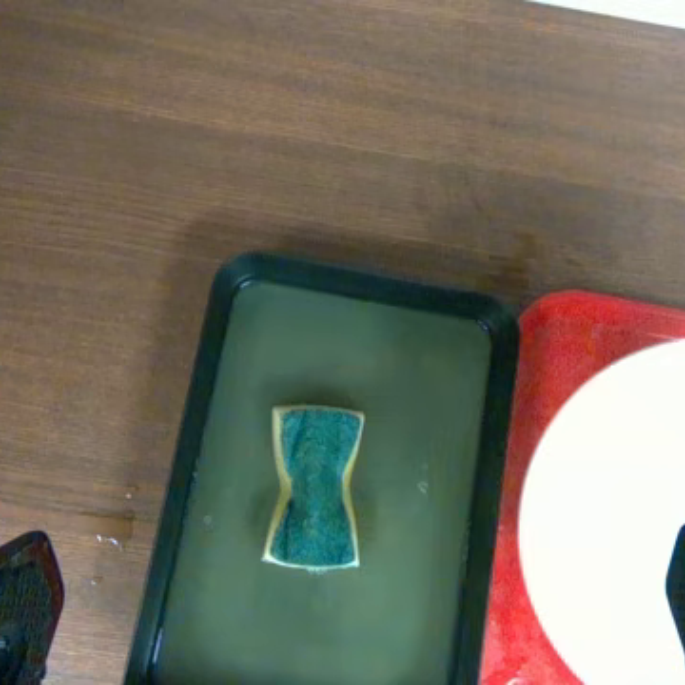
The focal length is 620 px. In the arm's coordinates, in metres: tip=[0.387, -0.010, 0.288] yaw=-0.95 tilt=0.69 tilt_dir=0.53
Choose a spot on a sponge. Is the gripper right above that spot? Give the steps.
Sponge: at (318, 430)
Spot straight below the gripper: (329, 507)
Error right in the image ~ -0.007 m
Error up in the image ~ 0.043 m
Image right, in the arm's axes = (cos(yaw), sin(yaw)) = (cos(-0.95), sin(-0.95)) = (0.582, -0.813)
Image up, in the arm's axes = (-sin(yaw), cos(yaw)) = (0.813, 0.582)
Move = error right * image right + error up * image up = -0.007 * (0.582, -0.813) + 0.043 * (0.813, 0.582) = (0.031, 0.031) m
Goal = tip + move = (0.387, -0.010) + (0.031, 0.031) = (0.418, 0.021) m
Distance to move = sqrt(0.031**2 + 0.031**2) = 0.044 m
Lined up (within 0.02 m)? 0.044 >= 0.02, so no
